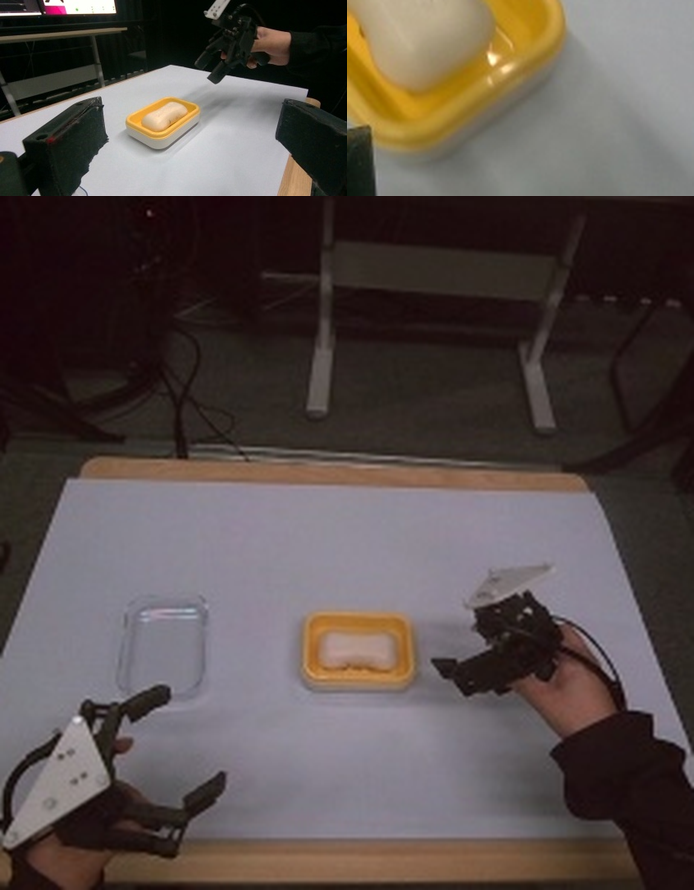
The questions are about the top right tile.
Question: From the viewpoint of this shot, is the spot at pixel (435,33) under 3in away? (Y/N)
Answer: N

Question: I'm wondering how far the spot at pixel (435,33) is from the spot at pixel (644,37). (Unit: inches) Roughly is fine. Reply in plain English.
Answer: Measured point to point, the spot at pixel (644,37) and the spot at pixel (435,33) are 4in apart.

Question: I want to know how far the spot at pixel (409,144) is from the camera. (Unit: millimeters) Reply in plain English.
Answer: The range from the camera to the spot at pixel (409,144) is 154mm.

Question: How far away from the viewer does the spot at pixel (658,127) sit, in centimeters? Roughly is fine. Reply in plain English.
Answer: The spot at pixel (658,127) lies at roughly 21cm from the camera.

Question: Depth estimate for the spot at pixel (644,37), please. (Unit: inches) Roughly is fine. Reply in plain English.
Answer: From where the picture was taken, the spot at pixel (644,37) is about 9in away.

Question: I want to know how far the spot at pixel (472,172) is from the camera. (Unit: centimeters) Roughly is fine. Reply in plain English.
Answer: Looking through the camera, the spot at pixel (472,172) is about 19cm away.

